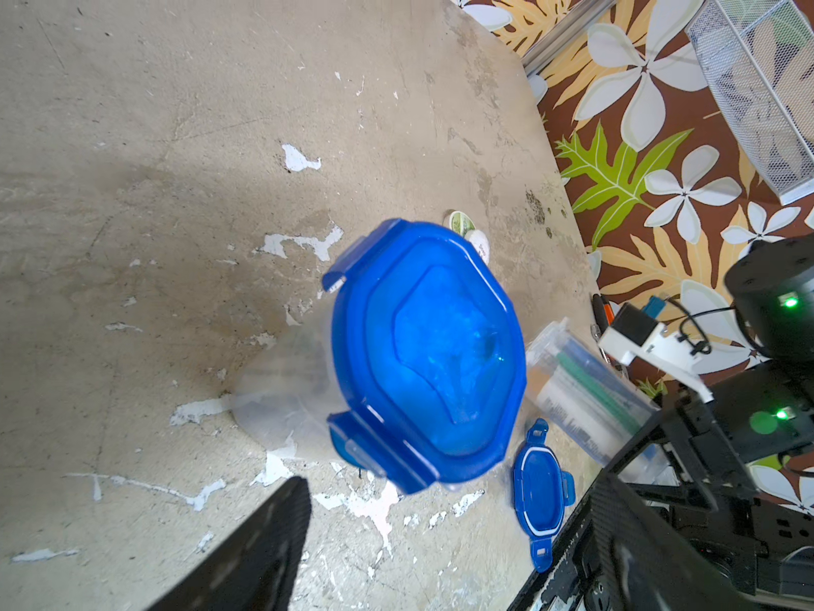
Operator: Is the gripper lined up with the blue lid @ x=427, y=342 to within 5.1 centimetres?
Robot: yes
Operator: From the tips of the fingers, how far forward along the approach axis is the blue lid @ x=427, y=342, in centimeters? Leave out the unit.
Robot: 2.9
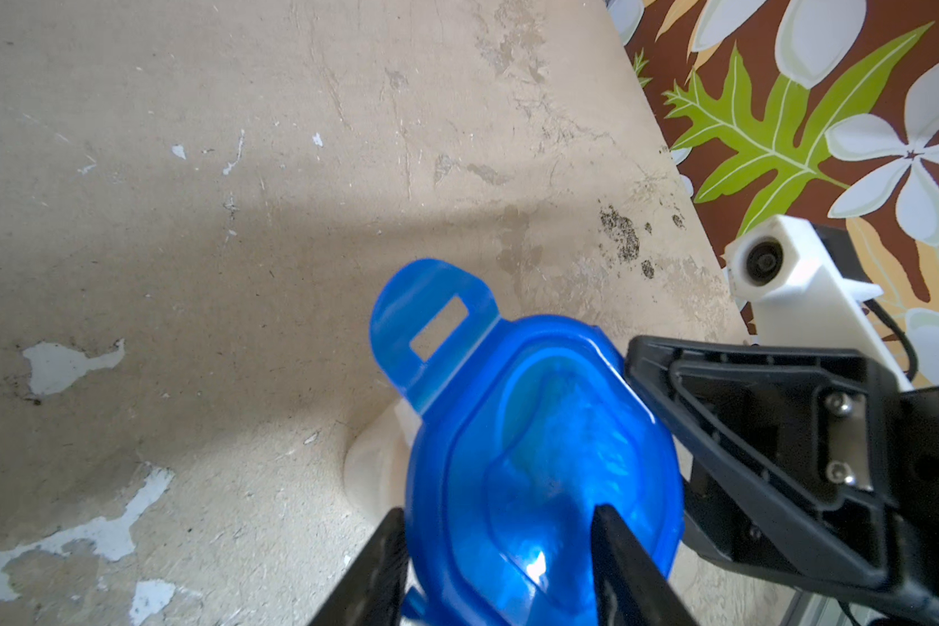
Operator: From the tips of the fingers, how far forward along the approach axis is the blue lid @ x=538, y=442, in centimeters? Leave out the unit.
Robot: 1.2
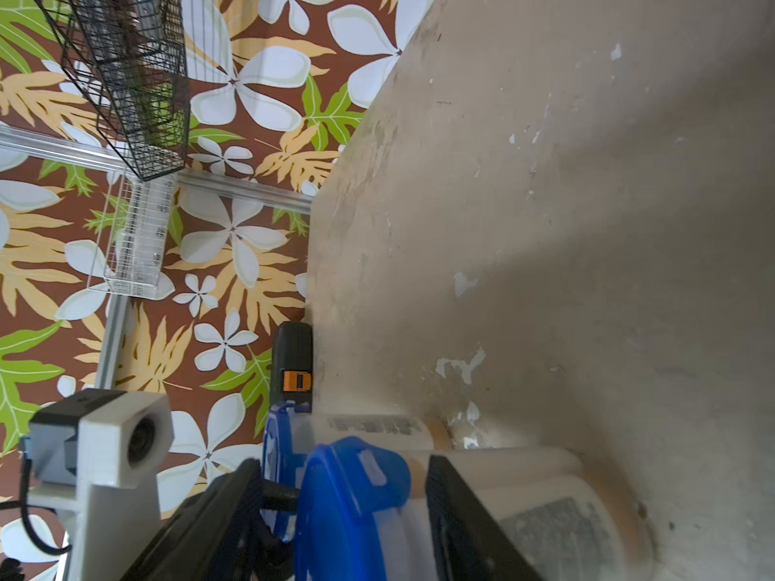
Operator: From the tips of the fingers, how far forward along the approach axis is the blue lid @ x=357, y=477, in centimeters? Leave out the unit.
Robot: 1.9
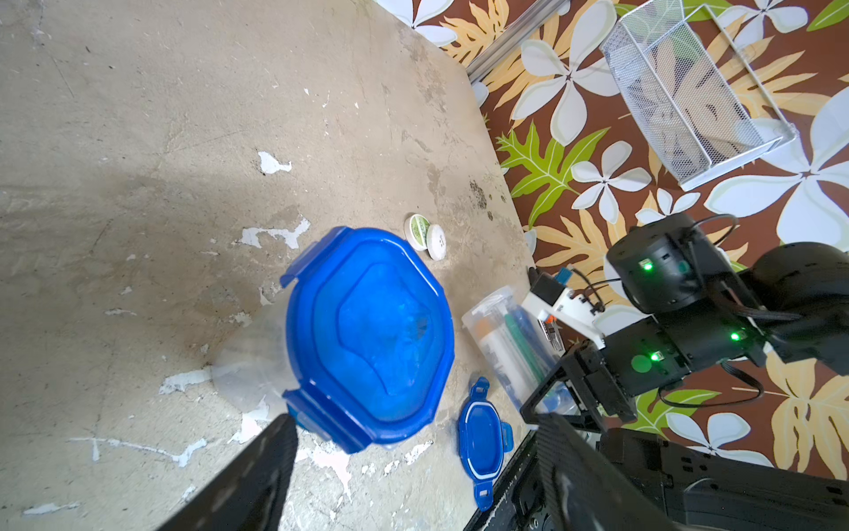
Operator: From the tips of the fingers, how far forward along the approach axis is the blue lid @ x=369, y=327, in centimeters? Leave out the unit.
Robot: 3.4
